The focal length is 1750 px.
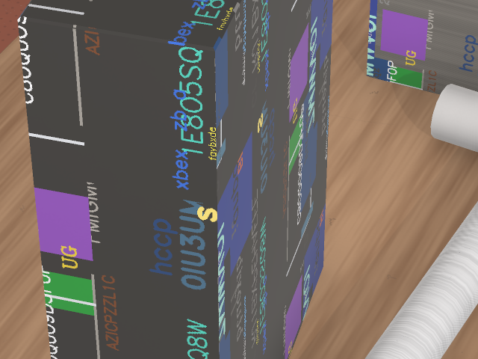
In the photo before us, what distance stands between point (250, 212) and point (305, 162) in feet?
0.285

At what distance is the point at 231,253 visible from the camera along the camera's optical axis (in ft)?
1.910

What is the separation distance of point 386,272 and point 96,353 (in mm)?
195

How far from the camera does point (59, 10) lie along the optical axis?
20.81 inches

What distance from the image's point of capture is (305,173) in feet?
2.256

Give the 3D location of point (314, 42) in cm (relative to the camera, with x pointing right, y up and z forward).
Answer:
(2.8, 5.2, 65.9)

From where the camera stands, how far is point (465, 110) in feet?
2.680

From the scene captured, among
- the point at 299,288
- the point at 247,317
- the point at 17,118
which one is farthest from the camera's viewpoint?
the point at 17,118

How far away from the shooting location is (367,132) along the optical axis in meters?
0.843

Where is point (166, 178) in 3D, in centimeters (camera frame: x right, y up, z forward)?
(-2.3, 0.0, 54.9)

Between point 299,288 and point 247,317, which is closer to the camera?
point 247,317

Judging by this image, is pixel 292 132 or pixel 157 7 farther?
pixel 292 132

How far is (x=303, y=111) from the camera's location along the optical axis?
661 mm

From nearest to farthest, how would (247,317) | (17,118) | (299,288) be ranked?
1. (247,317)
2. (299,288)
3. (17,118)

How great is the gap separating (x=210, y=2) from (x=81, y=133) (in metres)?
0.058

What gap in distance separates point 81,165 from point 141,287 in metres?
0.051

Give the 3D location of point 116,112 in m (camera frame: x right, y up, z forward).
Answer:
(-0.038, 0.021, 0.538)

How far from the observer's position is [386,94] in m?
0.867

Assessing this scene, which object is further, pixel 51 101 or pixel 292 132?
pixel 292 132

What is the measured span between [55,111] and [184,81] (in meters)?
0.047

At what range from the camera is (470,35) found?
2.749 ft

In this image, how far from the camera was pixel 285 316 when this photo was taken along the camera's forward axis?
69.9 cm

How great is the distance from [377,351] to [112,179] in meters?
0.181
